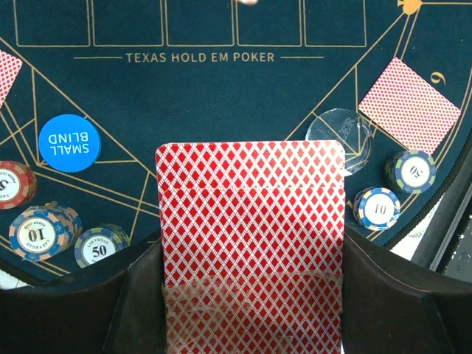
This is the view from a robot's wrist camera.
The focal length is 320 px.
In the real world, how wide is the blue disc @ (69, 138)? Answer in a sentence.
The true width of the blue disc @ (69, 138) is 5.1 centimeters.

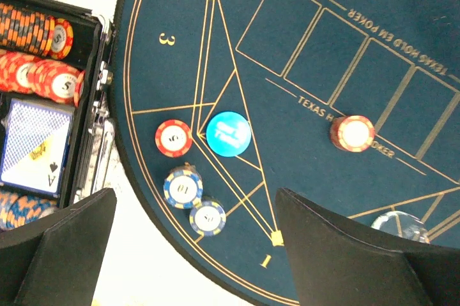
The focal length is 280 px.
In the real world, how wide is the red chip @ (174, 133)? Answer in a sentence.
The true width of the red chip @ (174, 133) is 4.0 centimeters.

